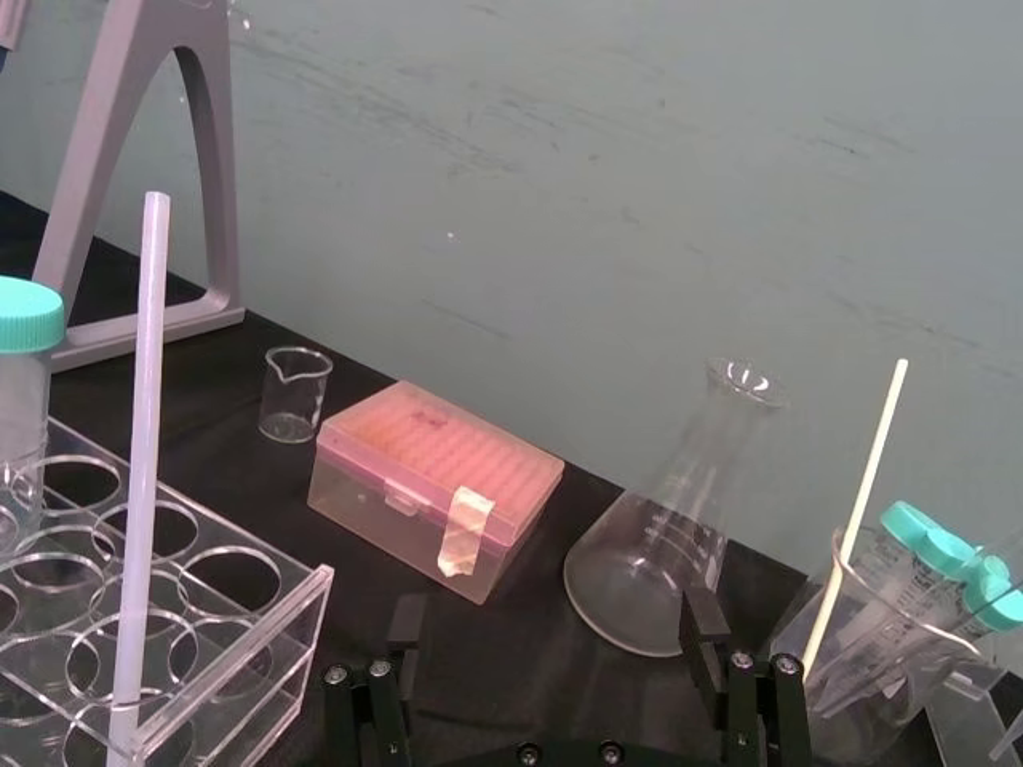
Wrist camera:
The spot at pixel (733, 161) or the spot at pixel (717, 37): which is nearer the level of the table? the spot at pixel (733, 161)
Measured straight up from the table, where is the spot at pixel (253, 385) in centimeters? 0.0 centimeters
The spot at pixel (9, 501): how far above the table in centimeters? 6.6 centimeters
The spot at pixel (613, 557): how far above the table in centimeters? 4.3 centimeters
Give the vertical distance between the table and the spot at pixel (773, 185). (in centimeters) 22.6 centimeters
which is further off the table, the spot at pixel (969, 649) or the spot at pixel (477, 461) the spot at pixel (969, 649)
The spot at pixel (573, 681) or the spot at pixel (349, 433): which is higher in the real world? the spot at pixel (349, 433)
